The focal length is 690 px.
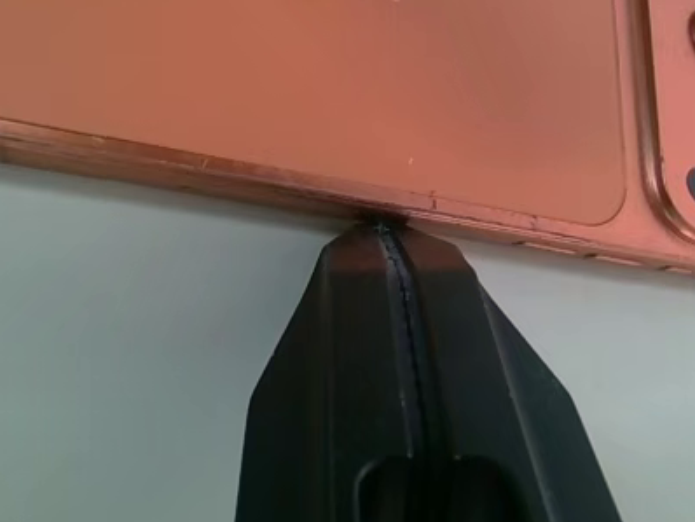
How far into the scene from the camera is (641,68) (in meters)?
0.111

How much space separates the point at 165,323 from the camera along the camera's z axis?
0.301 ft

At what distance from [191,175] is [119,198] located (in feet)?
0.034

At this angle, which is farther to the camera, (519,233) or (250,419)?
(519,233)

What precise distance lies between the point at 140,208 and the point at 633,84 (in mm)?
79

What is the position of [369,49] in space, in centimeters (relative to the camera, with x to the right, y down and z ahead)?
(0.3, -2.9, 9.4)

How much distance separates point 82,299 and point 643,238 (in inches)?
3.19

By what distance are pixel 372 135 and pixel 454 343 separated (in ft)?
0.117

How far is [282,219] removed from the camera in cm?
9.2

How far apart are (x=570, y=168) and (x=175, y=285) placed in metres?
0.059

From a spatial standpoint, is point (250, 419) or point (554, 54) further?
point (554, 54)

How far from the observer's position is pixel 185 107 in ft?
0.273

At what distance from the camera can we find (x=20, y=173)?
0.083 meters

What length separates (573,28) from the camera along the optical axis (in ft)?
0.355

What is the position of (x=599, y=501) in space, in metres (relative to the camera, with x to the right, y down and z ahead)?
(0.021, 0.020, 0.060)

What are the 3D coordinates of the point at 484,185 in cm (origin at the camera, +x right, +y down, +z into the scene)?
(1.9, -1.1, 9.6)

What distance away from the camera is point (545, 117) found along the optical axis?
10.2 centimetres

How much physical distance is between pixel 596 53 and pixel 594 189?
23 millimetres

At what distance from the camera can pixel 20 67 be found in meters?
0.077

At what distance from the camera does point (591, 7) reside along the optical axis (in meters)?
0.111

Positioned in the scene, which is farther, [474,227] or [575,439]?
[474,227]
